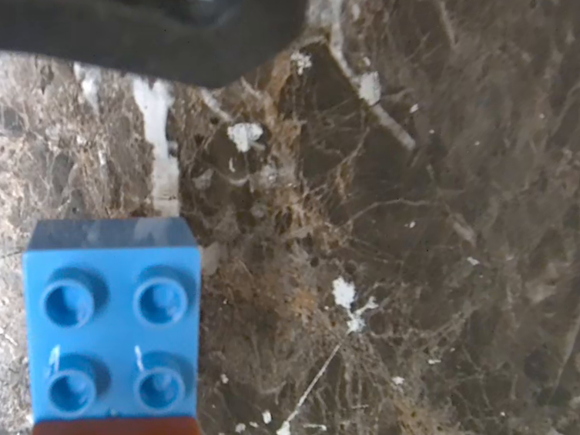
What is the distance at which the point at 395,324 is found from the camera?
203mm

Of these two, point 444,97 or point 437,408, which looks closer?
point 444,97

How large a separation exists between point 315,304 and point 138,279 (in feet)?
0.365

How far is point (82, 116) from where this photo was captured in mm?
147

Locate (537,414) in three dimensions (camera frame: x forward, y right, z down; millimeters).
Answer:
(234, 87, 70)

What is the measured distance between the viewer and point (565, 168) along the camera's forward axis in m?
0.206

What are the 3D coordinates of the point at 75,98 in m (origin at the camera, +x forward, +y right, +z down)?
(0.145, -0.063, -0.034)

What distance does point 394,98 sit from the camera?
180 mm

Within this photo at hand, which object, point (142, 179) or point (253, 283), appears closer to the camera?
point (142, 179)

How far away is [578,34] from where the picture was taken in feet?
0.635

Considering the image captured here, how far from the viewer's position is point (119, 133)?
15.3 cm

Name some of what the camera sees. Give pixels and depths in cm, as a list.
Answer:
- blue brick [113,326]: 8.7 cm

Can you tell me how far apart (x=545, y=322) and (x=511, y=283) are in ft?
0.070

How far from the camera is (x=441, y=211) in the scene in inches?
7.72

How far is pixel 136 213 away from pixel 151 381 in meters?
0.078

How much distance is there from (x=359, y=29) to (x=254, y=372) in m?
0.110

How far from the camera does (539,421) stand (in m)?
0.235

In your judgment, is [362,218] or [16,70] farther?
[362,218]
